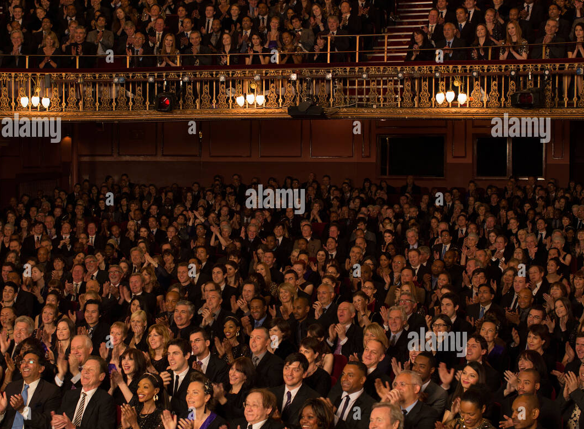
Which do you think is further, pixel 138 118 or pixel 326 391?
pixel 138 118

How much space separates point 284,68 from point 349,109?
1.09m

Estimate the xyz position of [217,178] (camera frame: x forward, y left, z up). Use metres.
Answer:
(13.02, 1.24, 0.60)

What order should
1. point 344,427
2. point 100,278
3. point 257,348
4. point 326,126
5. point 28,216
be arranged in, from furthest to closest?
point 326,126
point 28,216
point 100,278
point 257,348
point 344,427

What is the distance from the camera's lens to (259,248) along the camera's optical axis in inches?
332

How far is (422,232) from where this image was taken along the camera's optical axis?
10.1 metres

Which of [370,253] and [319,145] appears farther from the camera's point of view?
[319,145]

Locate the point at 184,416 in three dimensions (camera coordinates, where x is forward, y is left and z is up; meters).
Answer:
(4.43, 0.61, -1.15)

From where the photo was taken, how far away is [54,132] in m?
13.0

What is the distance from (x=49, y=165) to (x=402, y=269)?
10.6 metres

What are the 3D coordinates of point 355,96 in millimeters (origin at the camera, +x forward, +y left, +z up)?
(11156, -909, 1686)

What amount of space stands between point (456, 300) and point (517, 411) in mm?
2152

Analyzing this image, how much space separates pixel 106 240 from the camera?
961cm

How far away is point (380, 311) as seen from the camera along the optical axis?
21.2ft

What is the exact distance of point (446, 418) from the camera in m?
4.25

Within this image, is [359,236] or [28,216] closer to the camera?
[359,236]

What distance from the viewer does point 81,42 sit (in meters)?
12.0

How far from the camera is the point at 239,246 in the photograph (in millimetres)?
8720

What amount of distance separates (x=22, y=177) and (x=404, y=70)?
7948 mm

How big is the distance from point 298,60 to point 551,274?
5503mm

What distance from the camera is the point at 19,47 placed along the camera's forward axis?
1185cm

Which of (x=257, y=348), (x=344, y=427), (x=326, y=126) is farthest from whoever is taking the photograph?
(x=326, y=126)

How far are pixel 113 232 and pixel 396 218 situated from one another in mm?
3702
